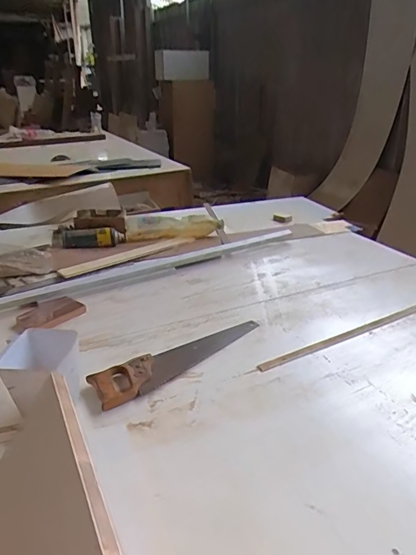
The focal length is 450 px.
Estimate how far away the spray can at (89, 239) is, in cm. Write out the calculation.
Edges: (61, 240), (125, 237)
Actual span ~ 20.0 cm
Span in the image = sqrt((125 - 61)**2 + (240 - 237)**2) = 64 px
Depth = focal length * actual span / span in the image = 450 * 20.0 / 64 = 140.6 cm
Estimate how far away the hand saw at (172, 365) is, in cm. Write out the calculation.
Edges: (92, 387), (258, 325)
Actual span ~ 35.5 cm
Span in the image = sqrt((258 - 92)**2 + (387 - 325)**2) = 177 px
Depth = focal length * actual span / span in the image = 450 * 35.5 / 177 = 90.3 cm
